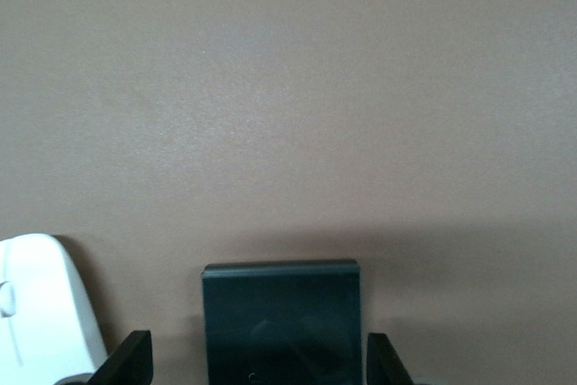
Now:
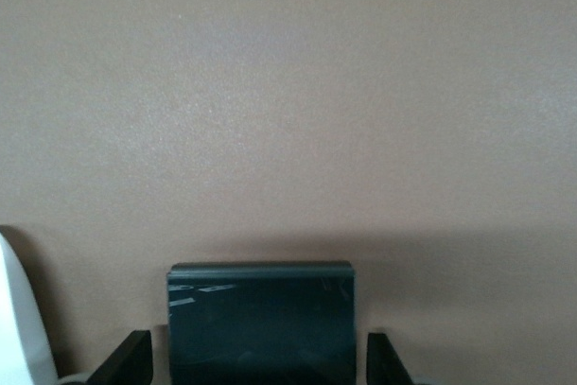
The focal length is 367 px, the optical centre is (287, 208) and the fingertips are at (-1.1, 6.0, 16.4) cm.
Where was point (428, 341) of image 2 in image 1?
[428, 328]
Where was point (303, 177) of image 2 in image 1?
[313, 178]
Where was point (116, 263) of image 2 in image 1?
[155, 265]
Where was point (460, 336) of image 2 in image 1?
[457, 323]
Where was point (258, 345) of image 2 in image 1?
[278, 338]
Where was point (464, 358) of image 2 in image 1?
[462, 344]
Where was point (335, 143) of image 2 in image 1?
[340, 144]
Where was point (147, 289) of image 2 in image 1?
[182, 287]
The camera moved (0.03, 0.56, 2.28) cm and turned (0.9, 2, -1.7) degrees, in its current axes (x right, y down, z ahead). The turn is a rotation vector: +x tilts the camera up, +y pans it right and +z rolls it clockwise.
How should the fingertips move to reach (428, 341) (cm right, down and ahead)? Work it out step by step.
Same point in image 1: (428, 328)
Lens distortion: small
With the camera's turn undone = (428, 328) rotated by (-0.9, -2, 1.7) degrees = (411, 337)
Shift in x = 411 - 428 = -17 px
Pixels from centre = 411 - 287 = 124 px
Depth = (focal length × move right - pixels from centre × move ahead) / shift = (367 × 0.03 - 124 × 2.28) / (-17) = (11.01 - 282.72) / (-17) = -271.71 / (-17) = 16.0 cm
Right of the camera = (x - centre x) × depth / focal length = (428 - 287) × 16.0 / 367 = 6.1 cm
Down from the camera = (y - centre y) × depth / focal length = (341 - 208) × 16.0 / 367 = 5.8 cm
From the fingertips = (right, down, depth) - fingertips = (6.1, 5.8, 16.0) - (-1.1, 6.0, 16.4) = (7.2, -0.2, -0.4) cm
If I closed now, would that point be between the fingertips? no
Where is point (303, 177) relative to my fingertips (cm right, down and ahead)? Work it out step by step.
Same point in image 1: (313, 178)
Lens distortion: small
With the camera's turn undone = (313, 178) rotated by (-0.9, -2, 1.7) degrees = (301, 184)
Shift in y = 184 - 177 = 7 px, too small to triangulate
Depth ≈ 15.2 cm
Right of the camera = (x - centre x) × depth / focal length = (303 - 287) × 15.2 / 367 = 0.7 cm
Down from the camera = (y - centre y) × depth / focal length = (177 - 208) × 15.2 / 367 = -1.3 cm
From the fingertips = (right, down, depth) - fingertips = (0.7, -1.3, 15.2) - (-1.1, 6.0, 16.4) = (1.8, -7.3, -1.2) cm
If I closed now, would that point be between the fingertips? no
